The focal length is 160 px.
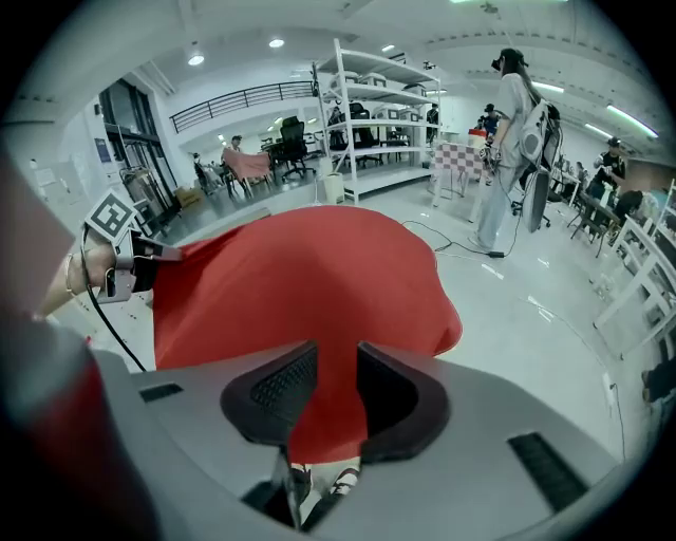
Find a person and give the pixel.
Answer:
(513, 138)

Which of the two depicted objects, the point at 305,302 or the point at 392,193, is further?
the point at 392,193

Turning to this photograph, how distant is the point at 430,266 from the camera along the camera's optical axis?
205 millimetres

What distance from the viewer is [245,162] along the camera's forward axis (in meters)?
1.96

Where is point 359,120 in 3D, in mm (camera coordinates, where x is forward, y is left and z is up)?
(1351, -216, 1587)

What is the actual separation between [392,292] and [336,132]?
3718 millimetres

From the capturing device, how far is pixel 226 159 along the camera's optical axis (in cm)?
191.2

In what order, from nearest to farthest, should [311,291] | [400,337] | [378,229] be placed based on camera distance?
[400,337] < [311,291] < [378,229]

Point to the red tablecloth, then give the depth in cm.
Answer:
(306, 275), 20.9 cm

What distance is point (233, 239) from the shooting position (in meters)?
0.34

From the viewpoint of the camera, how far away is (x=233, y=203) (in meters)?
2.12

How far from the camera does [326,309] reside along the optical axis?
0.560 feet

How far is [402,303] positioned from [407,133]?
3.75 meters

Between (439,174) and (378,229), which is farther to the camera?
(439,174)

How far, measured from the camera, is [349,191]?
6.618 feet

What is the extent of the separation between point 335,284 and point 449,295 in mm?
949

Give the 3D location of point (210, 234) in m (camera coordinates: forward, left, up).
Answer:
(1.599, 1.559, 0.410)

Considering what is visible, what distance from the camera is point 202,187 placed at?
3.74 metres

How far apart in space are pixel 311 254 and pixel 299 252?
0.073 ft
